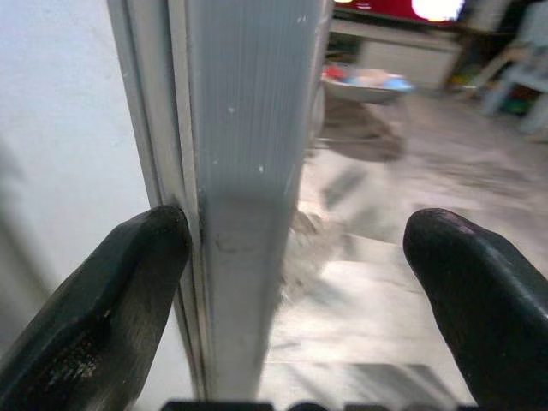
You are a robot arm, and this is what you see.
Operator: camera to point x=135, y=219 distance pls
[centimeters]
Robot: 8.4 centimeters
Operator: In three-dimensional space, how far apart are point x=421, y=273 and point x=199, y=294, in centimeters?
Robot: 7.0 centimeters
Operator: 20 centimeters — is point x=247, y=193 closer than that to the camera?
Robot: yes
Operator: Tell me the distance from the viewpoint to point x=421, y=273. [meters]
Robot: 0.094 meters
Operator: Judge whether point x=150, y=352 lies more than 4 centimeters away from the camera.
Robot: yes
